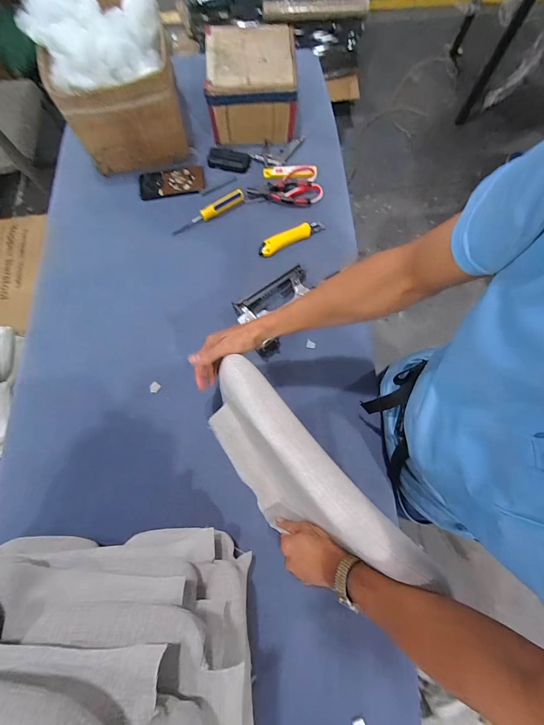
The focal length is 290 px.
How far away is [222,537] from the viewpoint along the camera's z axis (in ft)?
1.562

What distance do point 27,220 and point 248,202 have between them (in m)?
1.399

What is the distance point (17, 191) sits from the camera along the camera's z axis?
1607 millimetres

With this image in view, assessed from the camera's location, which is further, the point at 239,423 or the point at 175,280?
the point at 175,280

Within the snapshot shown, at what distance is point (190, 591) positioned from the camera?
369mm

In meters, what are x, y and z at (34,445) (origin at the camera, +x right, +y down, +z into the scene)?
(-0.468, 0.163, 0.562)

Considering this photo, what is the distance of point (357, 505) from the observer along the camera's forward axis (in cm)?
36.3

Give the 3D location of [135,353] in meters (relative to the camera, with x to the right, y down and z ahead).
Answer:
(-0.295, -0.019, 0.617)

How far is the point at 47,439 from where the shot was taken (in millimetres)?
567

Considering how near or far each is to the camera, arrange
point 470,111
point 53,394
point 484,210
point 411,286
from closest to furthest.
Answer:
point 484,210 < point 411,286 < point 53,394 < point 470,111

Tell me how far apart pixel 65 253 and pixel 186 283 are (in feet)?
0.928

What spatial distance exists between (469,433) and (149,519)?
0.507 meters

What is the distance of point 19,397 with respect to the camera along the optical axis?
590 millimetres

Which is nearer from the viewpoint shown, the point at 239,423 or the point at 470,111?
the point at 239,423

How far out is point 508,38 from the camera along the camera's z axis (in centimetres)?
136.8

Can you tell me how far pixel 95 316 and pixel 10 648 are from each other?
21.16 inches

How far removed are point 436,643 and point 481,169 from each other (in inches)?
78.80

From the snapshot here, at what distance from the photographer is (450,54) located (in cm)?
187.9

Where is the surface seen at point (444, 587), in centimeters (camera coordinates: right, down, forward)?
(20.1, 26.4, 35.9)

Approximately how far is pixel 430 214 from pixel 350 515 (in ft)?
5.811

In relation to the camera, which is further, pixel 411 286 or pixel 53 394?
pixel 53 394

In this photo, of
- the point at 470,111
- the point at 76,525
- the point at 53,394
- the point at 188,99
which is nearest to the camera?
the point at 76,525

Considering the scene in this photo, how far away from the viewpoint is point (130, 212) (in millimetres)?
695
